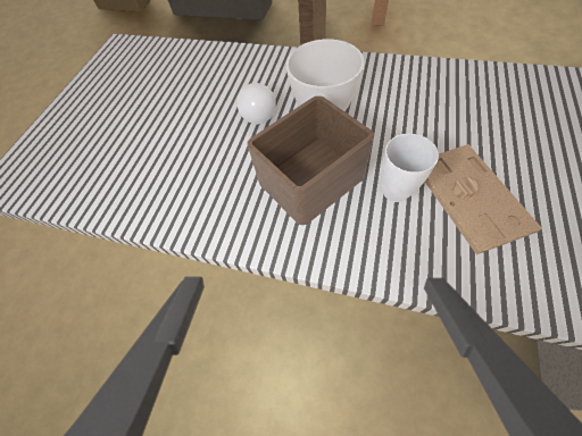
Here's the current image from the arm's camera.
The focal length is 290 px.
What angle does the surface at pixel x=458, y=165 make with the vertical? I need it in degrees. 90°.
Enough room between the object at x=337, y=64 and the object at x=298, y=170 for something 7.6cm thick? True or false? False.
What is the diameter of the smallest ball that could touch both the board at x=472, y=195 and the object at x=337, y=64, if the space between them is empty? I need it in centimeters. 15.5cm.
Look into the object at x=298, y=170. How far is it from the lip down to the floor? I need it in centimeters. 8.4cm.
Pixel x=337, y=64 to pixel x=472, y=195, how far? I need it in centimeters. 33.1cm.
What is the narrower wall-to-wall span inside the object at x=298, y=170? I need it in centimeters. 10.1cm.
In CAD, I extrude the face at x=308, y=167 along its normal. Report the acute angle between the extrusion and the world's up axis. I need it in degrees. 0°.
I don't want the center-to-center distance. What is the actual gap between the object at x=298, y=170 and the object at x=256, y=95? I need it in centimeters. 7.6cm.
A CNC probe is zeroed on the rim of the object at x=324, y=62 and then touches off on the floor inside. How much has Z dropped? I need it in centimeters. 7.3cm.
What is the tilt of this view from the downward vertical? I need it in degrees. 29°.
